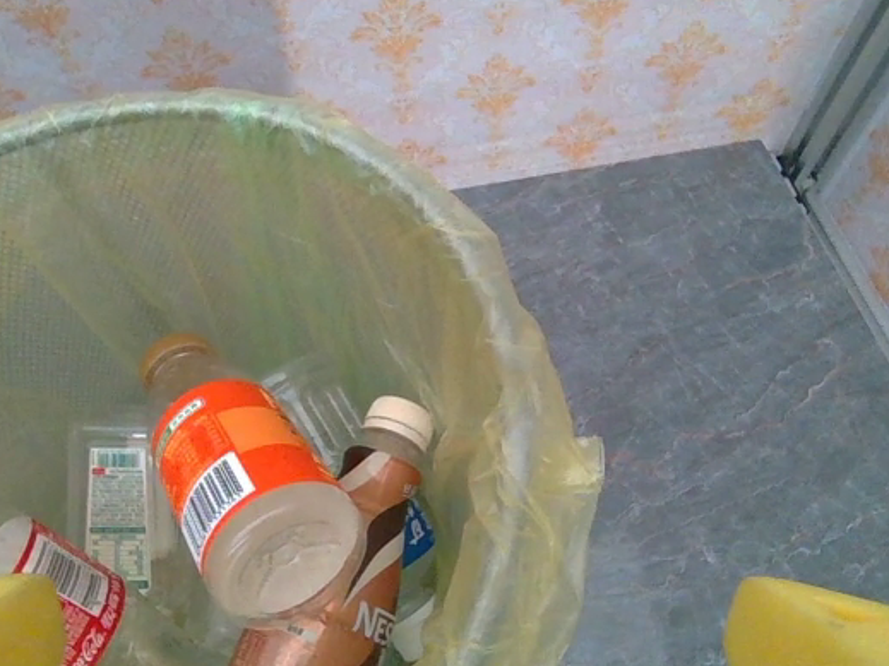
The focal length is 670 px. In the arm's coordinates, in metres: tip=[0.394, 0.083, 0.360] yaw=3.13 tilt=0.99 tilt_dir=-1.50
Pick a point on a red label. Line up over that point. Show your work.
Red label: at (89, 591)
Going straight down, the gripper lands at: (430, 659)
Offset right in the picture ~ -0.132 m
Offset up in the picture ~ 0.032 m
Picture right, in the arm's axes = (cos(yaw), sin(yaw)) = (cos(3.13), sin(3.13)) = (-1.000, 0.012)
Picture up, in the arm's axes = (-sin(yaw), cos(yaw)) = (-0.012, -1.000)
Move = offset right * picture right + offset up * picture up = -0.132 * (-1.000, 0.012) + 0.032 * (-0.012, -1.000) = (0.132, -0.034) m
Goal = tip + move = (0.394, 0.083) + (0.132, -0.034) = (0.526, 0.049) m
Distance to move = sqrt(0.132**2 + (-0.034)**2) = 0.136 m
Lined up to begin with (within 0.02 m)? 0.136 >= 0.02, so no
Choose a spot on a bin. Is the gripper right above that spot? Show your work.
Bin: at (17, 257)
Going straight down, the gripper lands at: (430, 659)
Offset right in the picture ~ -0.170 m
Offset up in the picture ~ 0.159 m
Picture right, in the arm's axes = (cos(yaw), sin(yaw)) = (cos(3.13), sin(3.13)) = (-1.000, 0.012)
Picture up, in the arm's axes = (-sin(yaw), cos(yaw)) = (-0.012, -1.000)
Move = offset right * picture right + offset up * picture up = -0.170 * (-1.000, 0.012) + 0.159 * (-0.012, -1.000) = (0.168, -0.161) m
Goal = tip + move = (0.394, 0.083) + (0.168, -0.161) = (0.562, -0.078) m
Distance to move = sqrt(0.168**2 + (-0.161)**2) = 0.233 m
Lined up (within 0.02 m)? 0.233 >= 0.02, so no
